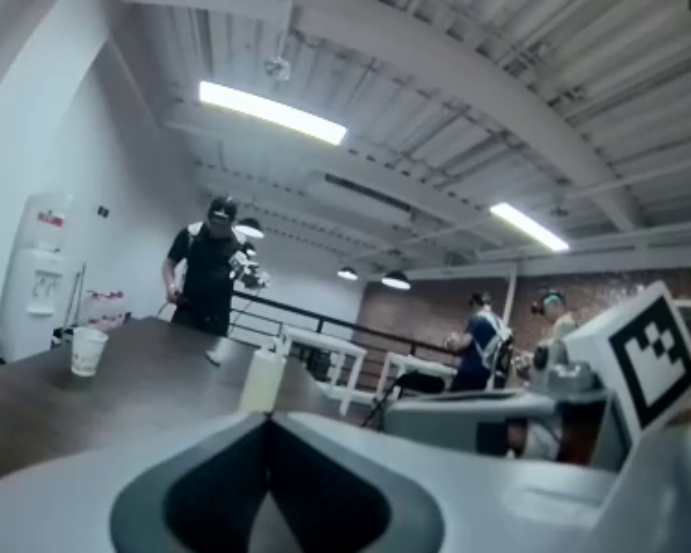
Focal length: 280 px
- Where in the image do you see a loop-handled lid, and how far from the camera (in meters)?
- I don't see a loop-handled lid.
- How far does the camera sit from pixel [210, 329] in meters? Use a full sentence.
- Relative to the camera, pixel [210, 329] sits at a depth of 1.44 meters.
